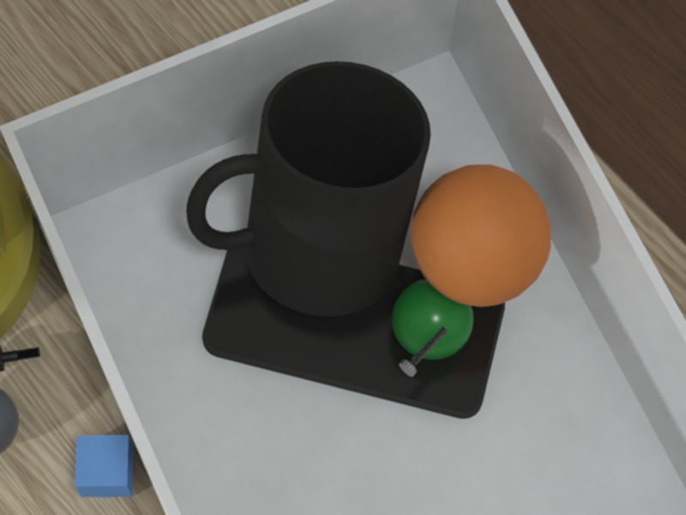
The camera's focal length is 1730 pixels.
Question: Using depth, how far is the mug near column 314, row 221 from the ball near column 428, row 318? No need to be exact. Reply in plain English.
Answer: Around 9 centimeters.

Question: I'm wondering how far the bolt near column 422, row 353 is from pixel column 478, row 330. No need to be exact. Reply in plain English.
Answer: Close to 6 centimeters.

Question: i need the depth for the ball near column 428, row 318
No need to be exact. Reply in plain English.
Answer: Close to 89 centimeters.

